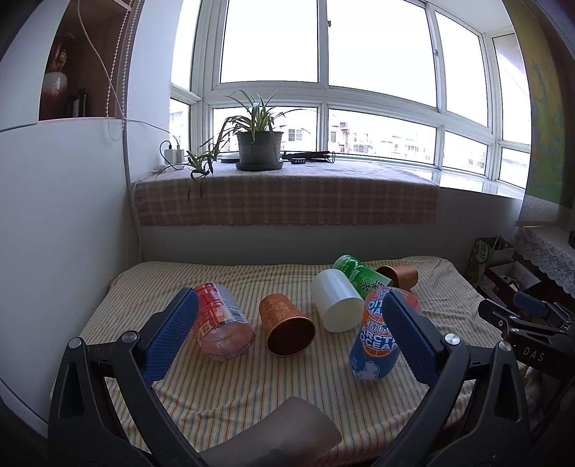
Who is nearer to the camera, the point at [292, 330] or the point at [363, 209]? Answer in a sentence.
It looks like the point at [292, 330] is nearer.
whats closer to the camera the point at [292, 71] or the point at [144, 268]
Answer in a sentence.
The point at [144, 268] is nearer.
Depth comparison between the point at [137, 82] and the point at [272, 75]: which is farther? Answer in a sentence.
The point at [272, 75] is more distant.
please estimate depth for the point at [206, 99]
Use millimeters. No need to be exact. Tell me briefly.
1037 millimetres or so.
Between the point at [206, 99] and the point at [137, 82], how far is it in millimeters? No need to be exact. Tell me briefly.
Best guess: 677 millimetres.
